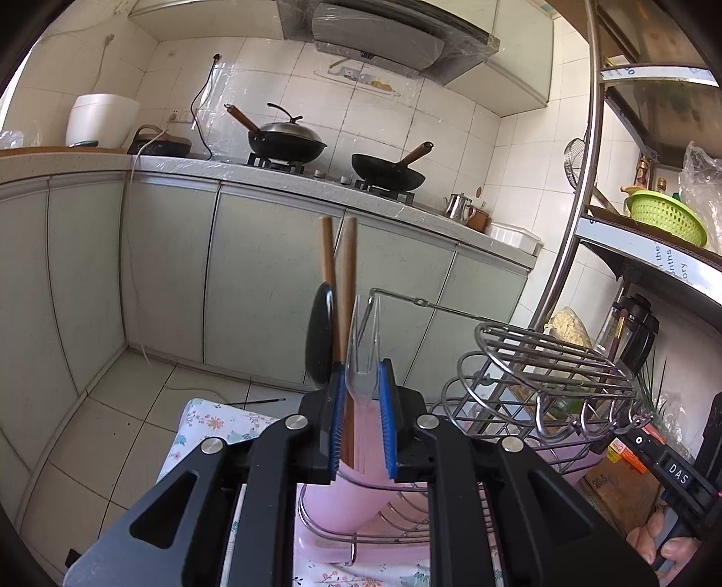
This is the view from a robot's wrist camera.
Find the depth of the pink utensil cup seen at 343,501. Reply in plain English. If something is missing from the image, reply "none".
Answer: Looks like 13.4 cm.
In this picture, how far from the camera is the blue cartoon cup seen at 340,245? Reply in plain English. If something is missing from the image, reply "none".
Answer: none
